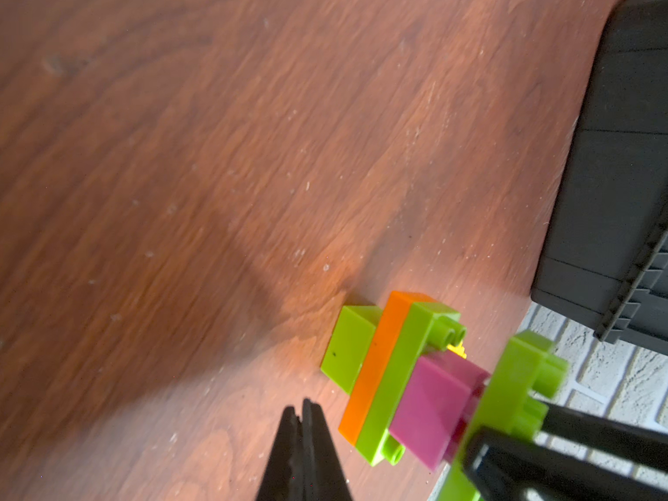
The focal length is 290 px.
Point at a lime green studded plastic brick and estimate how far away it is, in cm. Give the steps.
Pixel: (357, 320)
Endpoints: (335, 382), (363, 306)
Apparent span = sqrt((363 - 335)^2 + (382 - 306)^2) = 81 px
Physical span ≈ 3.4 cm
Depth = focal length * physical span / apparent span = 290 * 3.4 / 81 = 12.2 cm
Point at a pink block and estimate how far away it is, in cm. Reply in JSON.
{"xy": [444, 387], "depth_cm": 10.4}
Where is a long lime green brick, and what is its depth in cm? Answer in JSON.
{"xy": [528, 369], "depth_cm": 9.7}
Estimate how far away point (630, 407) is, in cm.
48.3
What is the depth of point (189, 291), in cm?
8.2
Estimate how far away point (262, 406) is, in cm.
11.9
